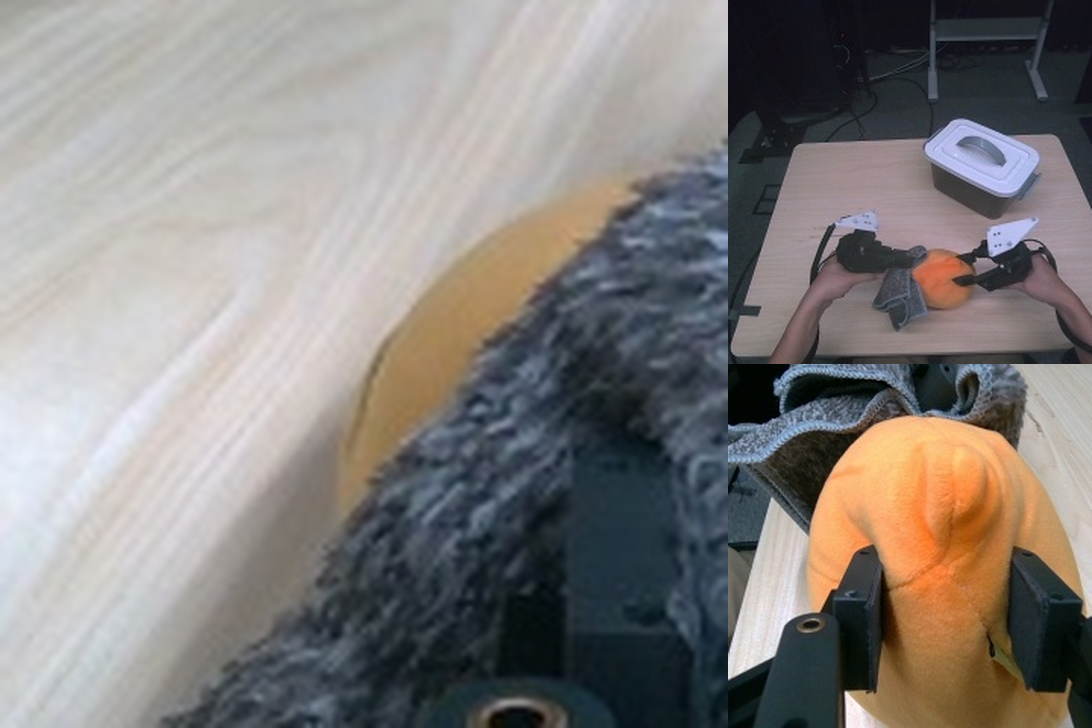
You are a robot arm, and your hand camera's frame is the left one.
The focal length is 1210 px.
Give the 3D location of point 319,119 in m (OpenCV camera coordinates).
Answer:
(-0.009, -0.060, 0.310)

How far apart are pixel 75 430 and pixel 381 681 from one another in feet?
0.477

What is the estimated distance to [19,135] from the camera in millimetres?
287

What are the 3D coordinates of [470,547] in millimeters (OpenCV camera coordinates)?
(9, 16, 105)

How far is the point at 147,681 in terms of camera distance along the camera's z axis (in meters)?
0.206

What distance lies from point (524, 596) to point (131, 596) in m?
0.131

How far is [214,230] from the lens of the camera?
0.912ft

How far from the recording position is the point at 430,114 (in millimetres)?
321

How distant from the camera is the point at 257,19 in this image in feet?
1.092

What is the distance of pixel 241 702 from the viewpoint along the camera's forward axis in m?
0.106

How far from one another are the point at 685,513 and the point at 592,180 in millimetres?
235

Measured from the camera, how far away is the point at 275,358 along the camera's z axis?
25.7cm

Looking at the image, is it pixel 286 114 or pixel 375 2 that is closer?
pixel 286 114

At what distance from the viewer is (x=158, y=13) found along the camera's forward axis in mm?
326

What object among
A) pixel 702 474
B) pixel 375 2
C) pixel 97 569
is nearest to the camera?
pixel 702 474

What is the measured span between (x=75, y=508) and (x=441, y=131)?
0.470 feet

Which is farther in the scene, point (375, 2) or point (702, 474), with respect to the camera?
point (375, 2)

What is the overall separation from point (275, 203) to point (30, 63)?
0.065 meters

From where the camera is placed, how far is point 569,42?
35.9 cm

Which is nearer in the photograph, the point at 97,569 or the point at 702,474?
the point at 702,474

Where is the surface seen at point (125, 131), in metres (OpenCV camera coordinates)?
(-0.051, -0.052, 0.294)

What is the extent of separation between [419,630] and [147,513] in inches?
5.16

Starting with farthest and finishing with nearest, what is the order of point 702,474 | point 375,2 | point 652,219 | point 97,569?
1. point 375,2
2. point 97,569
3. point 652,219
4. point 702,474
